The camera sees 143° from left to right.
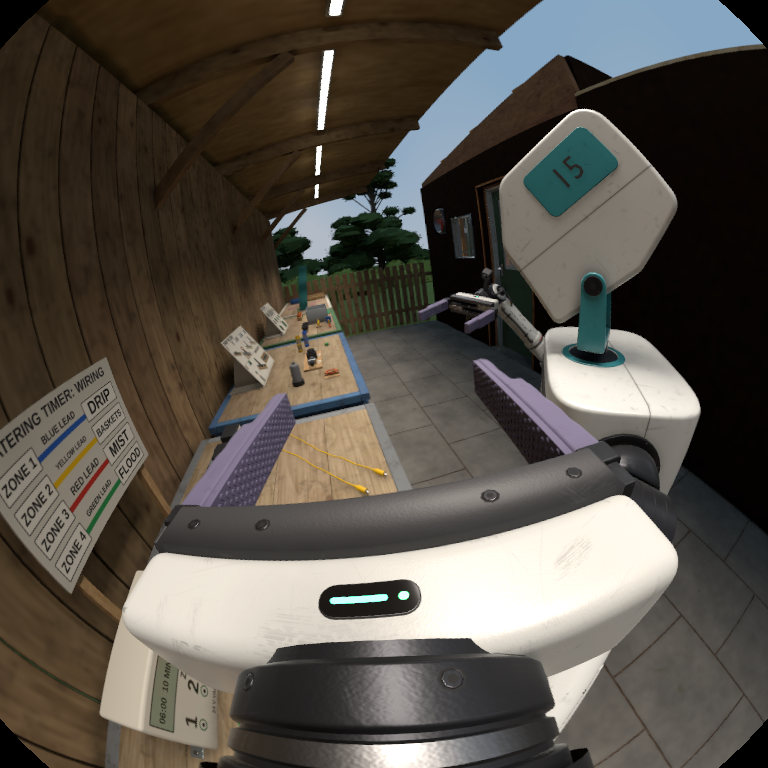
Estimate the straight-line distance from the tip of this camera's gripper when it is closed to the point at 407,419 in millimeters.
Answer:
2359

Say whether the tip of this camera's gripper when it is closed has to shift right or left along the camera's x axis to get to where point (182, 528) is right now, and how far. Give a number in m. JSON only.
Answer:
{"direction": "left", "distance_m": 0.057}

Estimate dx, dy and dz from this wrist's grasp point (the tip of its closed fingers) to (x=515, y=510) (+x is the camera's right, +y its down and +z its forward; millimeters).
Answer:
(32, 23, -147)

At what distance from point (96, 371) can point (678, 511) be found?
2.479 m

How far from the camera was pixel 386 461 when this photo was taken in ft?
2.593

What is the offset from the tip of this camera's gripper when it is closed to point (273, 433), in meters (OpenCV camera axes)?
(-0.063, 0.023, -0.037)

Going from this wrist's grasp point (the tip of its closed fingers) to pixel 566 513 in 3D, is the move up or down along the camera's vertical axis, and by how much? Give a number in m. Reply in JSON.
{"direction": "down", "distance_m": 0.023}

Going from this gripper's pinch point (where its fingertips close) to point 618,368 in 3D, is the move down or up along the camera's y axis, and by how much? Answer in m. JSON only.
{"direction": "up", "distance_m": 0.027}

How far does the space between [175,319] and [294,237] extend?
10.668m

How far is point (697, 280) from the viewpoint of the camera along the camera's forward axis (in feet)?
3.366

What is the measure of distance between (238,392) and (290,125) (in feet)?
6.305

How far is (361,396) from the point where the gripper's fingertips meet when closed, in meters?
0.988

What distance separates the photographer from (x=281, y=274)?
381.74 inches

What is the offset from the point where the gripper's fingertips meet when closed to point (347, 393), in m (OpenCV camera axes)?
(-0.143, 0.032, 1.004)

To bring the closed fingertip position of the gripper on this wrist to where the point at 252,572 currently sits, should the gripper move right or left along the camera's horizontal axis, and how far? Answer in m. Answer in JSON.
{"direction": "left", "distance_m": 0.027}

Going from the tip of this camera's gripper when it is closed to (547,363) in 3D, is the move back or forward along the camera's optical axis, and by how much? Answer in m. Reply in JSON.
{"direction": "forward", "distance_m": 0.178}

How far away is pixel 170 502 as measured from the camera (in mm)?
728

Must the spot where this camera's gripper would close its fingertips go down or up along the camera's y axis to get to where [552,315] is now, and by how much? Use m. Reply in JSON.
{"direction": "up", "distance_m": 0.101}

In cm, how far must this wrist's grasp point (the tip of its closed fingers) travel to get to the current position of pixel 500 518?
15.2

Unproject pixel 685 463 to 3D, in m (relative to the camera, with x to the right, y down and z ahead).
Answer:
(2.016, 0.532, 1.294)
